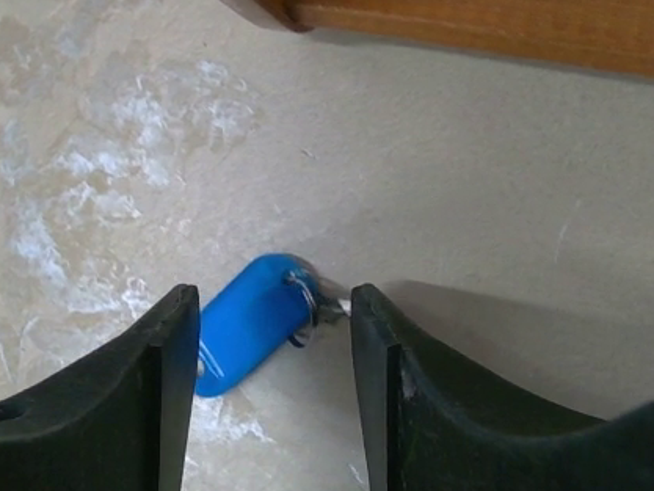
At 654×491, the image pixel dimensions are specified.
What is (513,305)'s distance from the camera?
0.486ft

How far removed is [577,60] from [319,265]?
0.08 metres

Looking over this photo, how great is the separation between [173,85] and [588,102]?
0.11 m

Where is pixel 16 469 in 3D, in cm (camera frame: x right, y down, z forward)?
(-2.5, 1.8, 4.7)

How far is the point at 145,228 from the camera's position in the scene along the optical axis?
179mm

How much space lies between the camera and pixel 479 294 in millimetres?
150

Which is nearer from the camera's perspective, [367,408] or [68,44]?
[367,408]

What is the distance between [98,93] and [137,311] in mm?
68

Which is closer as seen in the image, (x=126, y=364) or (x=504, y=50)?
(x=126, y=364)

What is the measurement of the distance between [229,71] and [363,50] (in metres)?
0.04

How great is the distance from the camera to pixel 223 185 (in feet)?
0.56

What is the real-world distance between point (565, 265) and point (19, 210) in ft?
0.54

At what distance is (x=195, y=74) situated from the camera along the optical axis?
17.3 cm

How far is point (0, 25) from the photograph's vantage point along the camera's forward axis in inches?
7.70

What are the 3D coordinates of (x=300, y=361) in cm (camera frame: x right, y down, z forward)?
(-0.7, 3.1, 16.5)

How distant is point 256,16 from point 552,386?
108 mm

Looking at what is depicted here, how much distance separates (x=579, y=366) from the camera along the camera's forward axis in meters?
0.14

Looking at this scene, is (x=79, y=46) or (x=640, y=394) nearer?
(x=640, y=394)

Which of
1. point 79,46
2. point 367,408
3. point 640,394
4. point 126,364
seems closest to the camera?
point 126,364

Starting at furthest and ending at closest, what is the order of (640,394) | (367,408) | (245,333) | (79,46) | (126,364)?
(79,46) → (245,333) → (640,394) → (367,408) → (126,364)

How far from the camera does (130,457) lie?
3.04 inches

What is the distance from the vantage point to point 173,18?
6.89 inches

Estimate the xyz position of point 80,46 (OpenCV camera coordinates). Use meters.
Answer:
(-0.077, -0.062, 0.185)
